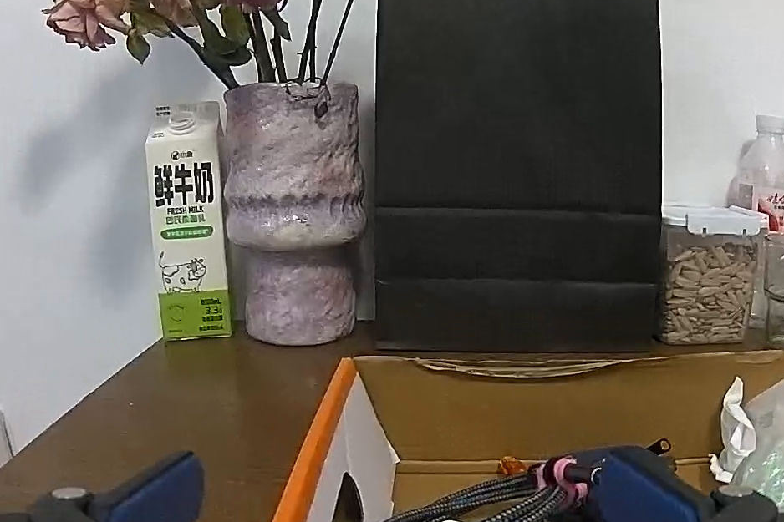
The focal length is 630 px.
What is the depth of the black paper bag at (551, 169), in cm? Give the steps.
Physical size: about 25.1 cm
Opposite edges: (376, 169), (661, 169)
Apparent size = 661 - 376 = 285 px
Distance from the camera = focal length * physical size / apparent size = 630 * 25.1 / 285 = 55.5 cm
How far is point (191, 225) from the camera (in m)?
0.577
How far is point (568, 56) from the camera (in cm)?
49.8
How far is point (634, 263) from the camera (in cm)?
52.9
